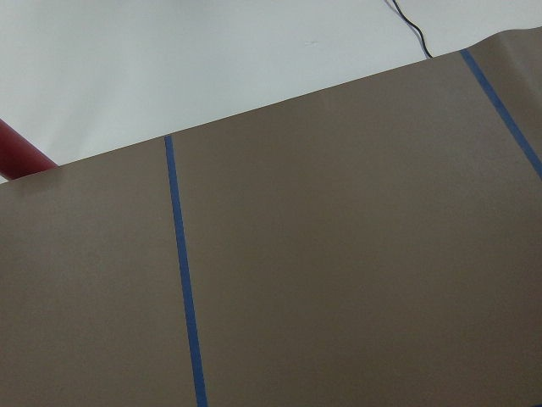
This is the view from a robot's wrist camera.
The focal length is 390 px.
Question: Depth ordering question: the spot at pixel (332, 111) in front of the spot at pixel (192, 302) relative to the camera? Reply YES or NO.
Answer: NO.

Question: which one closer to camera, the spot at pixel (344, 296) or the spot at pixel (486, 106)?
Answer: The spot at pixel (344, 296).

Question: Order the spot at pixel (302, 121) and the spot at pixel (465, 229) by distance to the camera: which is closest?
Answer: The spot at pixel (465, 229).

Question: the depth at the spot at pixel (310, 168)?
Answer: 47 cm.

